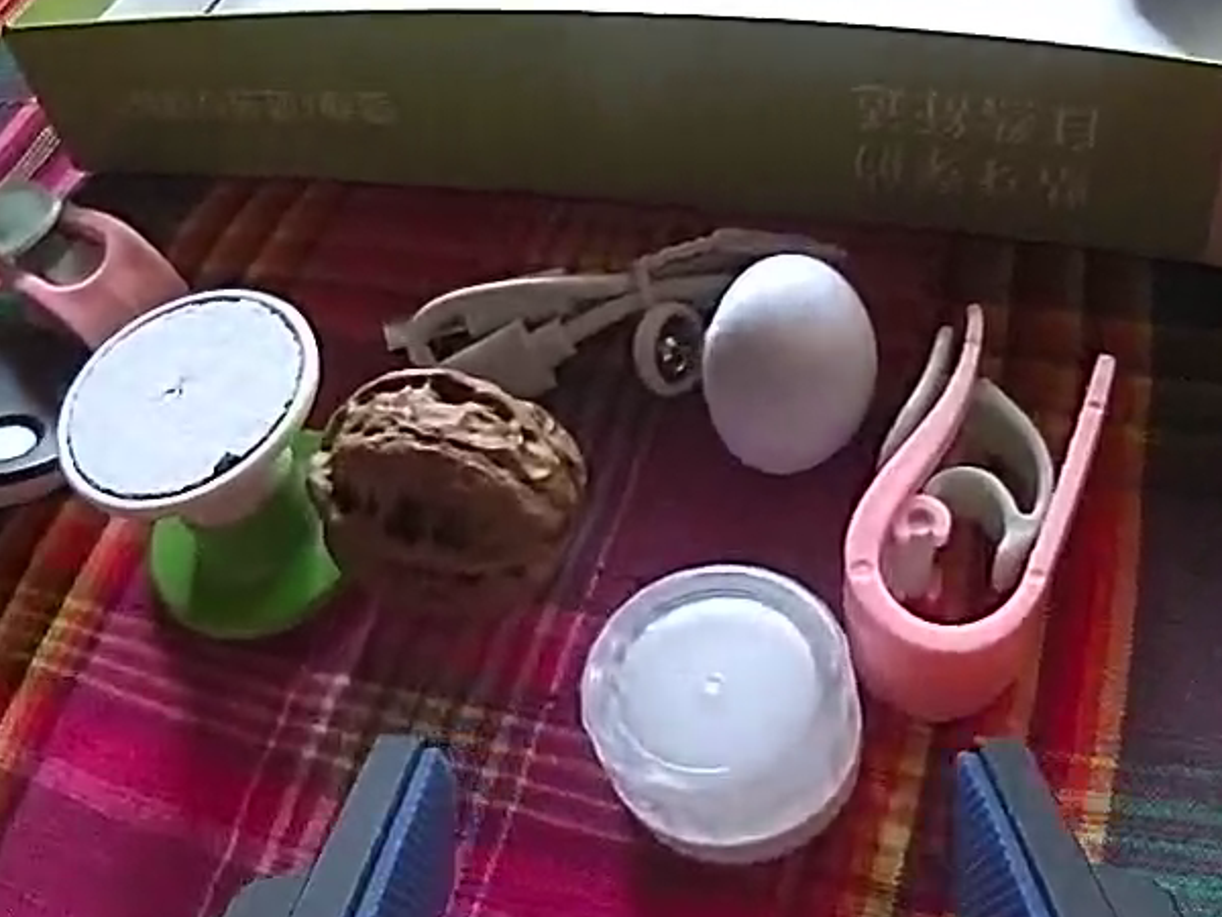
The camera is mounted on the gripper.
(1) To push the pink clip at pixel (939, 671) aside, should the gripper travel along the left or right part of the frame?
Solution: Right.
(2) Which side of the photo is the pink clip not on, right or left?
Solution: Left.
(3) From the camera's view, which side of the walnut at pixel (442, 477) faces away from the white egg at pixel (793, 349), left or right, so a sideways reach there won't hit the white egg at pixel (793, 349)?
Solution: Left.
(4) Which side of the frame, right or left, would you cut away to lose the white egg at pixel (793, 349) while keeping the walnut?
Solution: Right.
